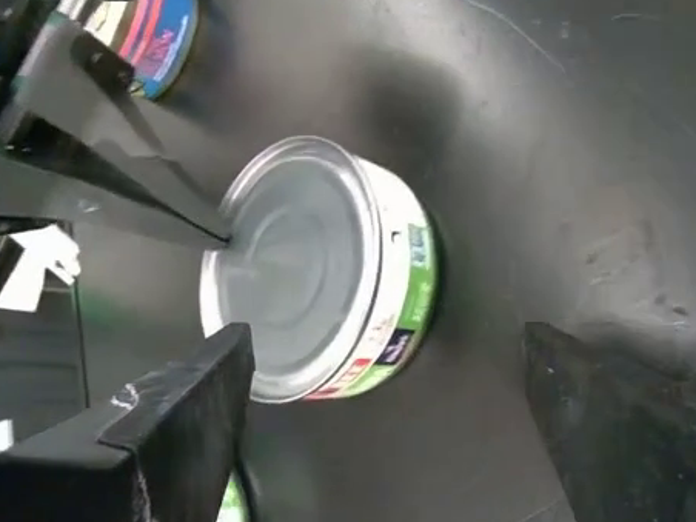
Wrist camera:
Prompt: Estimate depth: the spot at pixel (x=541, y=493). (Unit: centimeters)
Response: 13.0 centimeters

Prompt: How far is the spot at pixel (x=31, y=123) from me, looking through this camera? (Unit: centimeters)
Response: 16.1 centimeters

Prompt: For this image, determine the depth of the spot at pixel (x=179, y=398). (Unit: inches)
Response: 2.8 inches

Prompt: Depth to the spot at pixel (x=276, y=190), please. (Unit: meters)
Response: 0.169 meters

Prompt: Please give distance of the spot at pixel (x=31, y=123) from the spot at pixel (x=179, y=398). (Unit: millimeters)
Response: 136 millimeters

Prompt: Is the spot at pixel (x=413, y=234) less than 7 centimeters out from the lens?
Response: no

